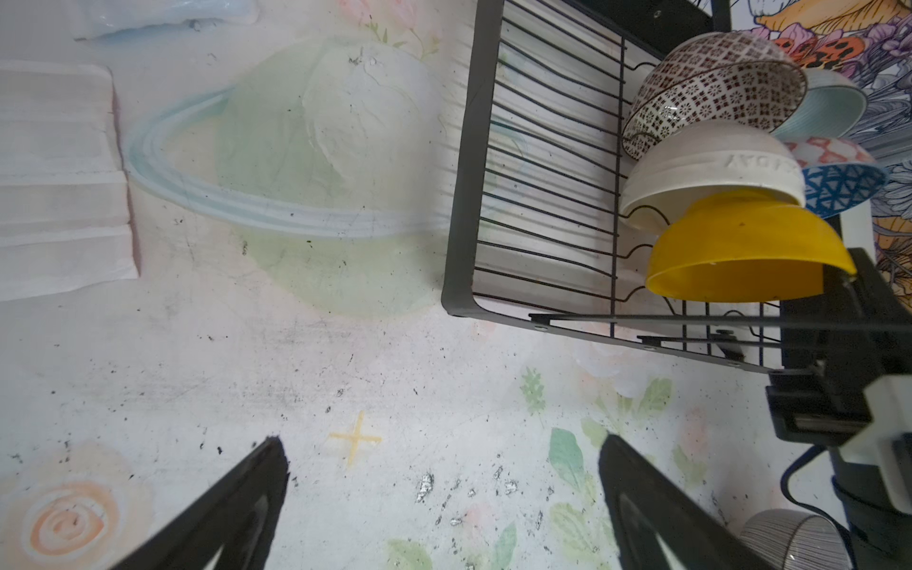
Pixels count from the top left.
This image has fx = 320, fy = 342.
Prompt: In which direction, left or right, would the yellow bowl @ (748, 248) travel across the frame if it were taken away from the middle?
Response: right

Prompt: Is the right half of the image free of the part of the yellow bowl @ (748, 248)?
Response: no

